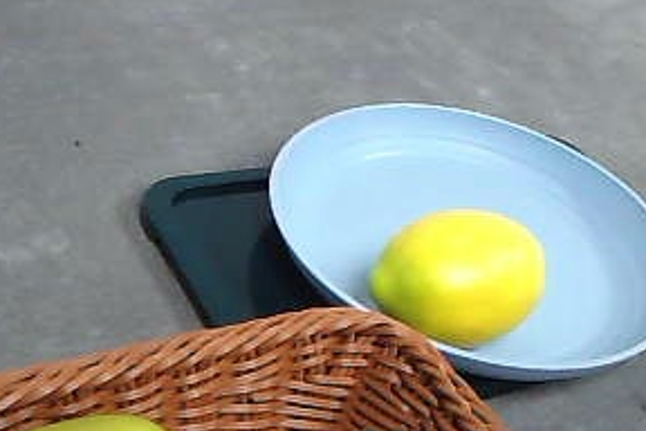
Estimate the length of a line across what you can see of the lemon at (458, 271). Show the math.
Real span ~ 6.7 cm
Edge pixels: (393, 238), (533, 309)
Span in pixels = sqrt((533 - 393)**2 + (309 - 238)**2) = 157 px
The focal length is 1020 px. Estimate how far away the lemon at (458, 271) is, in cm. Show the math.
Distance from the camera = focal length * real span / span in pixels = 1020 * 6.7 / 157 = 43.5 cm
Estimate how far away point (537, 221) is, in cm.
54.4
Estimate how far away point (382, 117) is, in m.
0.55
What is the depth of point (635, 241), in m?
0.52
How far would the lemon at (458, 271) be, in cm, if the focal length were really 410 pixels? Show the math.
Distance from the camera = focal length * real span / span in pixels = 410 * 6.7 / 157 = 17.5 cm
